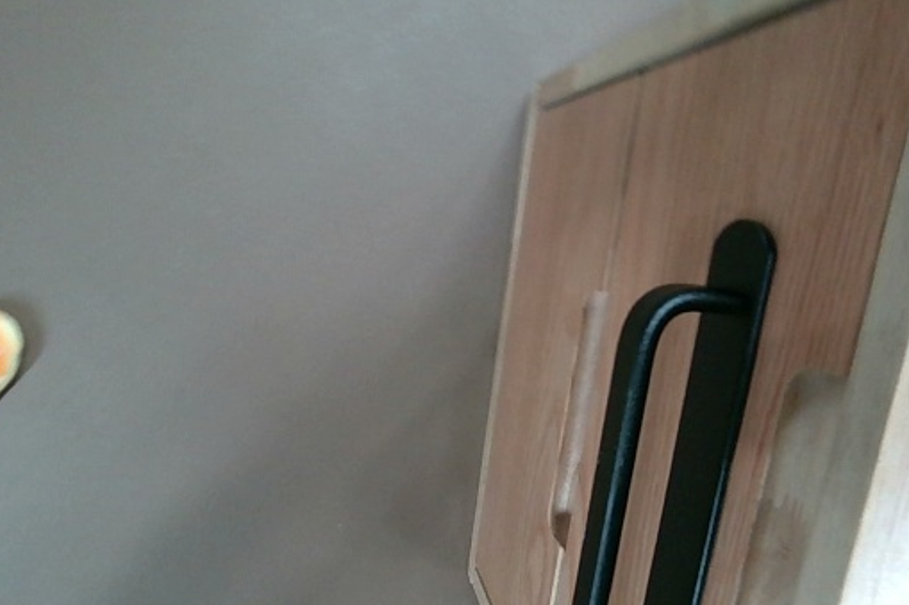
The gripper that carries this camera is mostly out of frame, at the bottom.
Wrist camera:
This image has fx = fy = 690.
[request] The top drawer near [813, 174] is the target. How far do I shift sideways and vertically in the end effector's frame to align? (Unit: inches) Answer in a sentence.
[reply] The sideways and vertical offset from the gripper's axis to the top drawer near [813, 174] is 4.0 in right and 4.0 in up.
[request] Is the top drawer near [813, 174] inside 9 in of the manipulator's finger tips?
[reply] Yes.
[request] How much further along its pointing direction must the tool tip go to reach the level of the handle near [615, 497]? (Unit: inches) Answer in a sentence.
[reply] The gripper's remaining advance to be level with the handle near [615, 497] is 2.0 in.
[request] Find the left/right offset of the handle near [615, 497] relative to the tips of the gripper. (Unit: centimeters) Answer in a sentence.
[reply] The horizontal offset in the image from the tool tip to the handle near [615, 497] is 5.7 cm right.
